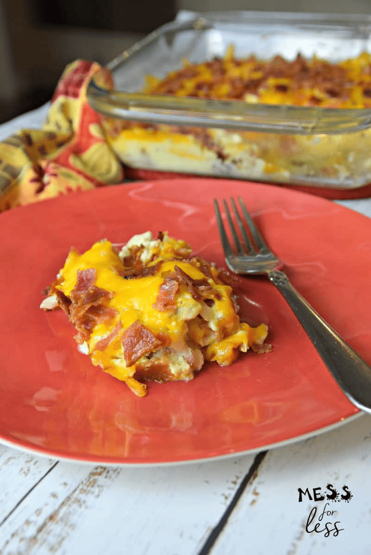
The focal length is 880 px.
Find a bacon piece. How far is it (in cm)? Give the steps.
Position in the image: (137, 342)
Endpoints: (126, 363), (147, 327)
Span in the image = sqrt((147 - 126)^2 + (363 - 327)^2) = 42 px
Actual span ≈ 1.8 cm
Depth = focal length * actual span / span in the image = 880 * 1.8 / 42 = 37.7 cm
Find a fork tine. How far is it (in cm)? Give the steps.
Position in the image: (223, 232)
Endpoints: (214, 199), (229, 255)
Span in the image = sqrt((229 - 214)^2 + (255 - 199)^2) = 58 px
Actual span ≈ 3.3 cm
Depth = focal length * actual span / span in the image = 880 * 3.3 / 58 = 50.1 cm
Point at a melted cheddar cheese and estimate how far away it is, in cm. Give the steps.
Position in the image: (151, 310)
Endpoints: (54, 282), (267, 347)
Span in the image = sqrt((267 - 54)^2 + (347 - 282)^2) = 223 px
Actual span ≈ 10.1 cm
Depth = focal length * actual span / span in the image = 880 * 10.1 / 223 = 39.9 cm
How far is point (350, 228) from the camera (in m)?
0.49
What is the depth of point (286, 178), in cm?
61.0
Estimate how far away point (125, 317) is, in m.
0.39
